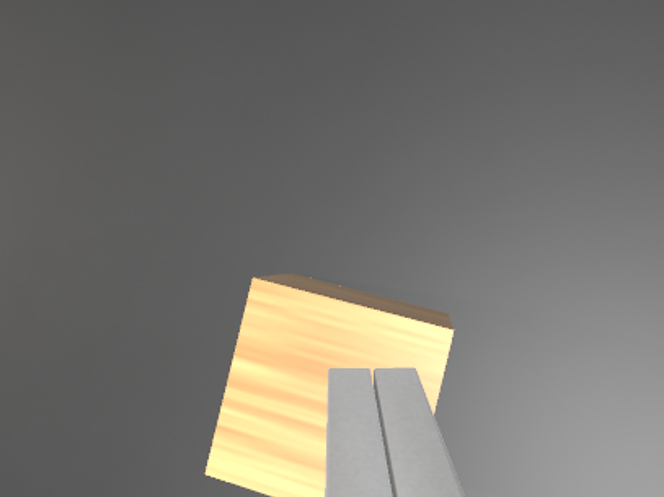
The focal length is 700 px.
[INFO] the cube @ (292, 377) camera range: 128 millimetres
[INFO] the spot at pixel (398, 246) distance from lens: 162 millimetres
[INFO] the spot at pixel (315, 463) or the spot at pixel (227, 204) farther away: the spot at pixel (227, 204)
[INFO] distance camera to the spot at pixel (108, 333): 172 millimetres
